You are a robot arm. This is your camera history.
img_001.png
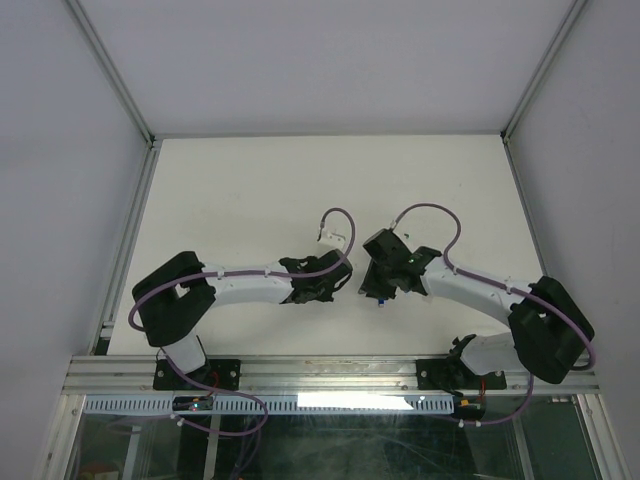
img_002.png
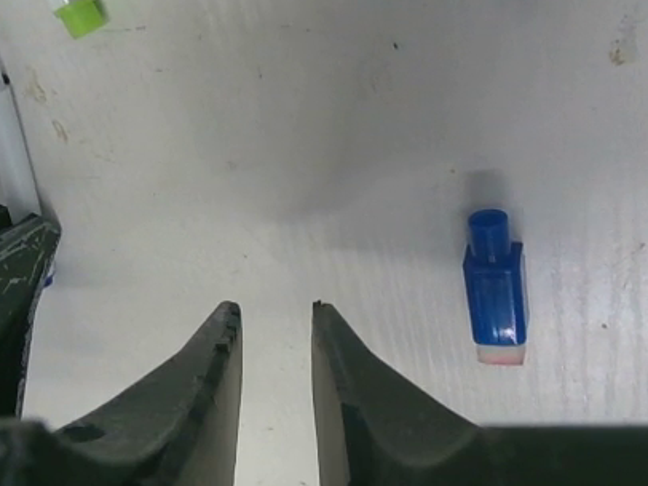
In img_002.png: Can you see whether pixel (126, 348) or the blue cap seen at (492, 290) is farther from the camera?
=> My answer is pixel (126, 348).
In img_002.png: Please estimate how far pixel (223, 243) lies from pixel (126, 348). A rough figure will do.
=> Looks like 3 inches.
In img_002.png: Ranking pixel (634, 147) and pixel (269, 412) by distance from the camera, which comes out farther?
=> Pixel (269, 412) is further away.
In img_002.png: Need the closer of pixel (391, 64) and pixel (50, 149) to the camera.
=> Should be pixel (391, 64).
